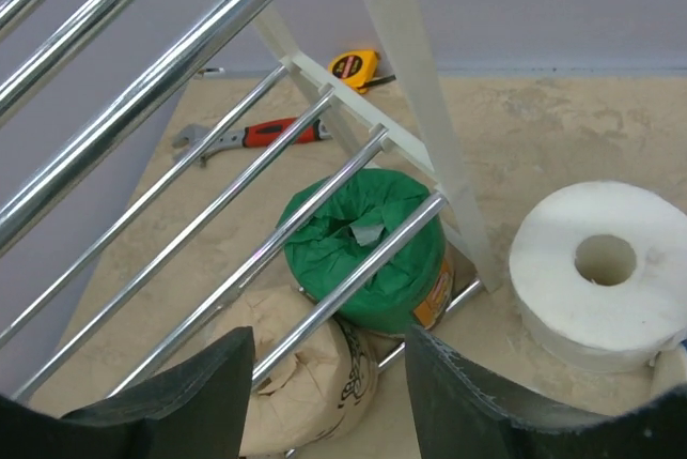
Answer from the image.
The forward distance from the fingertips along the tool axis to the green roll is 0.16 meters.
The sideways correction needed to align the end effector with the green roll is 0.04 meters right.
